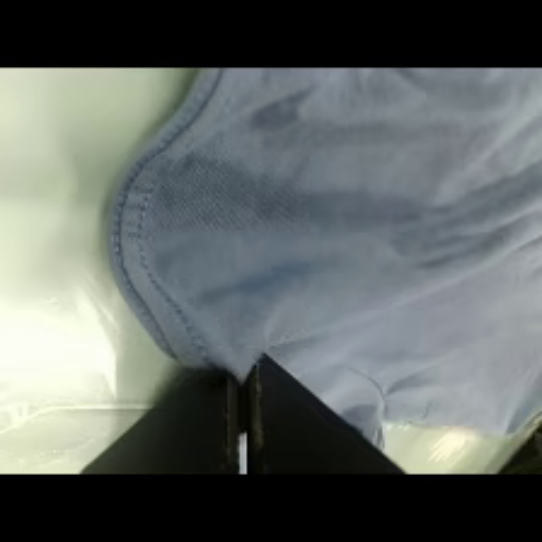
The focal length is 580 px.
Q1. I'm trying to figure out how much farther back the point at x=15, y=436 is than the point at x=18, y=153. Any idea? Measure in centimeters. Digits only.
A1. 4.9

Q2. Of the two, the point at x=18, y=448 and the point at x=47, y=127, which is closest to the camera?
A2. point at x=47, y=127

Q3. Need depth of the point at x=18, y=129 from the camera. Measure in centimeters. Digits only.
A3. 13.2

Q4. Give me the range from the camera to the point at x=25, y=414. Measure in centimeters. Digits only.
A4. 18.1

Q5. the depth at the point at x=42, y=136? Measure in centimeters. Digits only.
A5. 13.6

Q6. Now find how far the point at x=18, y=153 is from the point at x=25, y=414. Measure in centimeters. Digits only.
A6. 8.7

